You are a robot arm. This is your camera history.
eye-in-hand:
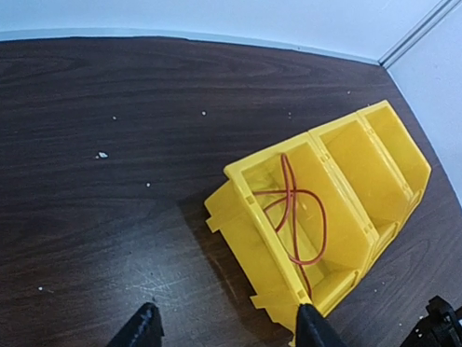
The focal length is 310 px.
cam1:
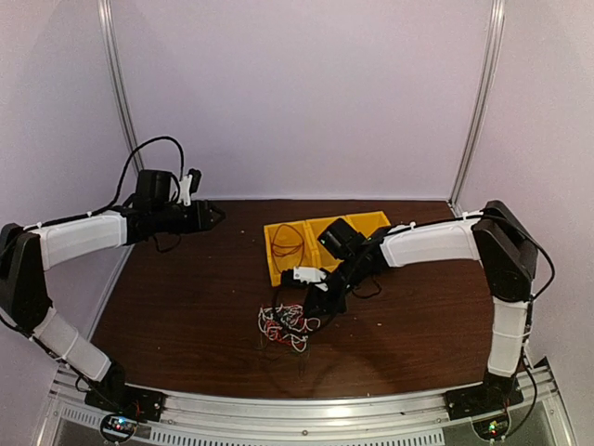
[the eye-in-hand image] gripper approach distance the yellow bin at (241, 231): 166 millimeters.
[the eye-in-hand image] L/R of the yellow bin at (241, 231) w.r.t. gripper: Right.
